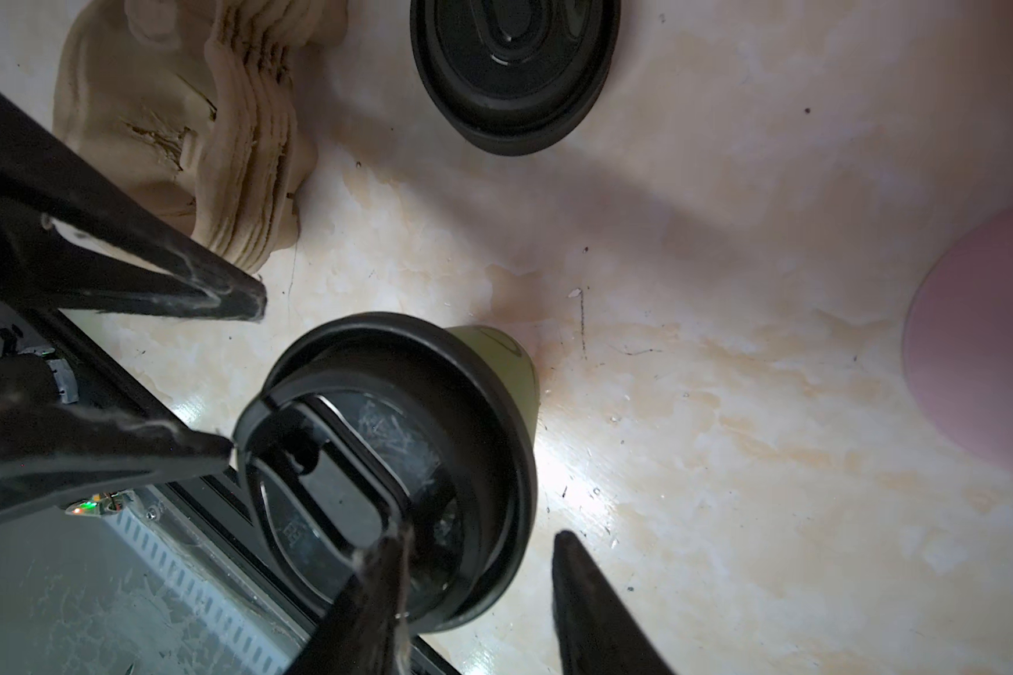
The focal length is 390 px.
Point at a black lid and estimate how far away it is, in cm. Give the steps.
Location: (510, 59)
Edges: (421, 77), (605, 77)
Span in the image = 605 − 421 = 184 px
True span ≈ 8.0 cm
Distance from the camera = focal length × true span / span in the image = 390 × 8.0 / 184 = 17.0 cm
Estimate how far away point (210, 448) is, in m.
0.098
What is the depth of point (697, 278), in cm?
18.4
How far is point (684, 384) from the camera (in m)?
0.192
